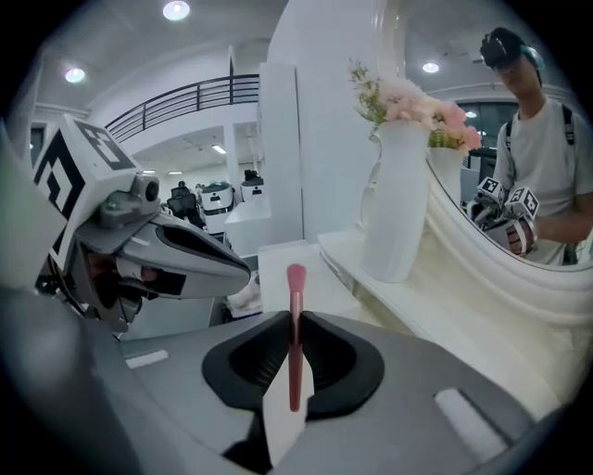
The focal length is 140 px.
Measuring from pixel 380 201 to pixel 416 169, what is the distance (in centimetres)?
7.2

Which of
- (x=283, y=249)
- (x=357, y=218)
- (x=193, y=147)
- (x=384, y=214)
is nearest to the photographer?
(x=384, y=214)

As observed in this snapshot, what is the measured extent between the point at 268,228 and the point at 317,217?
16.91 inches

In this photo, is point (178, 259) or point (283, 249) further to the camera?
point (283, 249)

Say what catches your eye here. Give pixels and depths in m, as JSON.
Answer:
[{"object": "slim pink makeup brush", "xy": [294, 343], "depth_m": 0.103}]

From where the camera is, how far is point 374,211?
0.214 meters

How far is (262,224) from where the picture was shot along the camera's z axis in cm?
104.8

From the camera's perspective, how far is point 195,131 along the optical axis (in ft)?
6.935

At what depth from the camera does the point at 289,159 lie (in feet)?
2.928

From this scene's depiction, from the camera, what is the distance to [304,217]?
1073 mm

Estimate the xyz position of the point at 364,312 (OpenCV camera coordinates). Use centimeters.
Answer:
(14.3, 14.8, 25.6)

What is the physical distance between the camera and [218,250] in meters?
0.120

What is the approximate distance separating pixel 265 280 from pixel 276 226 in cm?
84.6

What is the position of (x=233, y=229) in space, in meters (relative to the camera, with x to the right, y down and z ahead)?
(-0.471, -0.085, 1.013)

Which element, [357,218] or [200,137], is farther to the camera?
[200,137]

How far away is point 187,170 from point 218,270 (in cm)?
475.4

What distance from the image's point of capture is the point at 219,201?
2034mm

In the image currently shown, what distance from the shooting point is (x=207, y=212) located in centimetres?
204.7
